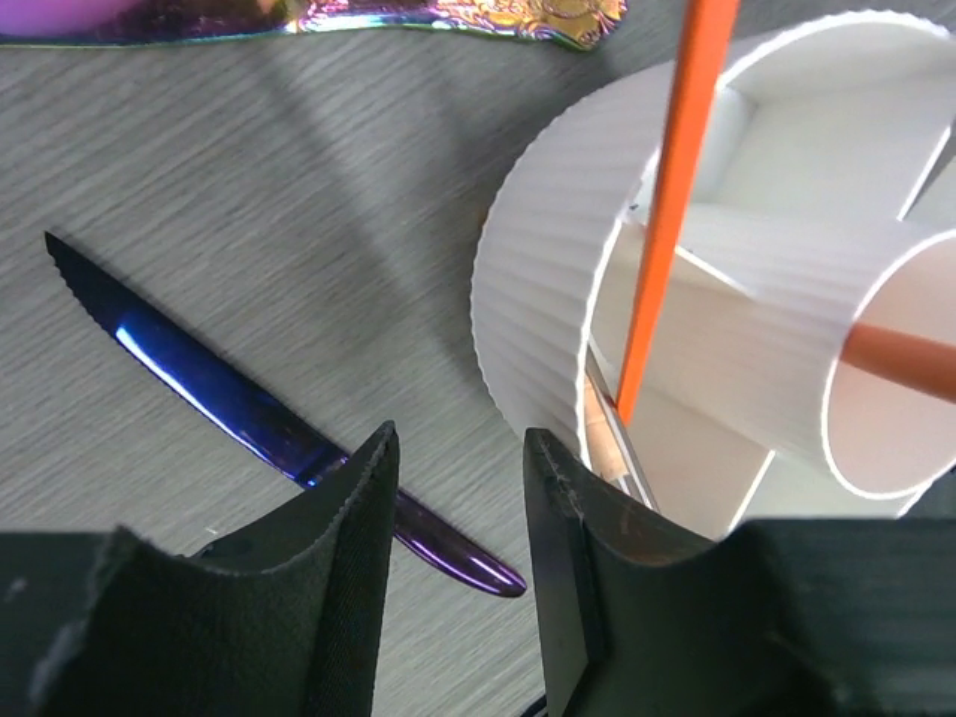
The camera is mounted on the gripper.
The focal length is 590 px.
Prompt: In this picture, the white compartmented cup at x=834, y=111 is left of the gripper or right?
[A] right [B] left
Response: [A] right

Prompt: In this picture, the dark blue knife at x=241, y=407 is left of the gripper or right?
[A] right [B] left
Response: [B] left

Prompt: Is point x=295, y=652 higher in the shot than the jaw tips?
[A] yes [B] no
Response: [B] no

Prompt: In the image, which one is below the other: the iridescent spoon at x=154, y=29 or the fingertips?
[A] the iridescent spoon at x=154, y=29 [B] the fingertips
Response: [B] the fingertips

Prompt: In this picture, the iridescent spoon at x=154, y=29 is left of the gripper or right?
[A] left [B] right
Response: [A] left

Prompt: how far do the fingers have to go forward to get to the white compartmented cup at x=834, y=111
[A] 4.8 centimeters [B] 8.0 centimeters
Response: [B] 8.0 centimeters

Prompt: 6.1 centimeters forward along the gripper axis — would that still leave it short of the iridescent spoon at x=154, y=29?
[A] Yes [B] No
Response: [A] Yes

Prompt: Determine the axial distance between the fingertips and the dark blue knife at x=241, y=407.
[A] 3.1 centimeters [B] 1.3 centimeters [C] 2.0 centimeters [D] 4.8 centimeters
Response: [A] 3.1 centimeters

